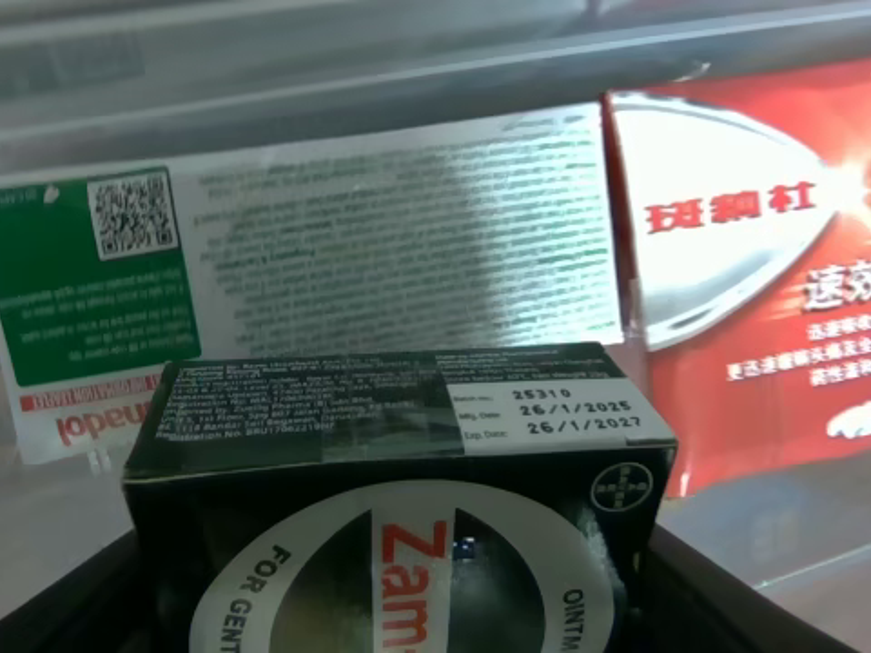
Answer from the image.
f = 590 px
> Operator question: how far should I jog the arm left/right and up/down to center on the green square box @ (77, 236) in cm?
5.2 left, then 4.2 up
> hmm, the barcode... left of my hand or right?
left
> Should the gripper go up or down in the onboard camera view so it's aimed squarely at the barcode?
up
